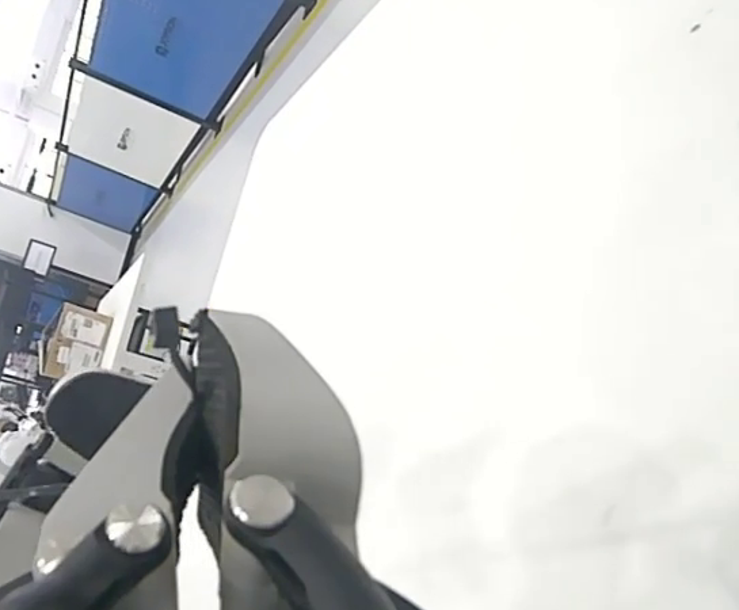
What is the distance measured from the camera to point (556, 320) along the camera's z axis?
10.77 inches

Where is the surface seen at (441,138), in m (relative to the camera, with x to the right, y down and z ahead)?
(0.038, -0.097, 0.400)

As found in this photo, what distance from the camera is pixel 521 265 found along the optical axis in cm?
30.2

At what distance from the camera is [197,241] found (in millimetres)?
3568

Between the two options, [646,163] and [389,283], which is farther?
[389,283]

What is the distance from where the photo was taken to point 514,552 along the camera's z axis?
243mm

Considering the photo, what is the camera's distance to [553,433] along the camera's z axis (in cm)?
25.2

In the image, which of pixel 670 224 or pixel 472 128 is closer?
pixel 670 224

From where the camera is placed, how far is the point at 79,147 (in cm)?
445.3

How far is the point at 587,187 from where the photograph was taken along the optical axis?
288 millimetres

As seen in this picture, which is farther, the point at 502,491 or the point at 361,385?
the point at 361,385

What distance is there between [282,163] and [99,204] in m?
5.187

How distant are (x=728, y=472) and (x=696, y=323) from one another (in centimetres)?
4.9

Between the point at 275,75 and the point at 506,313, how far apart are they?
3.198 metres

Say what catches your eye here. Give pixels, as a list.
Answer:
- zip tie (157, 332)

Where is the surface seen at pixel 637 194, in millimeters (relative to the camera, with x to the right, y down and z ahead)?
(94, -39, 265)

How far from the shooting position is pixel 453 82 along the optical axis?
0.411m

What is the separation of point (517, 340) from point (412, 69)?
25.4 cm
